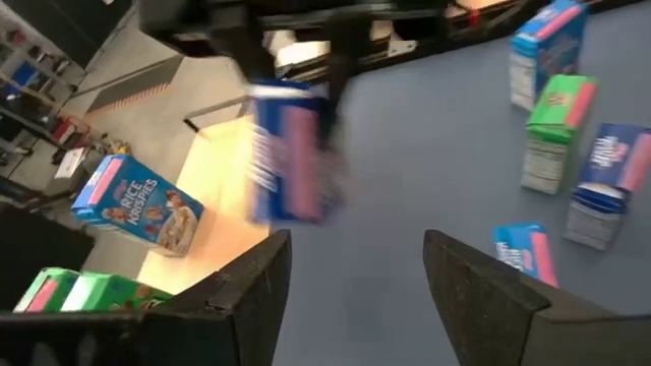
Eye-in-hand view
From the fingertips, the distance to the held box at (290, 153) comes to 8.9 cm.
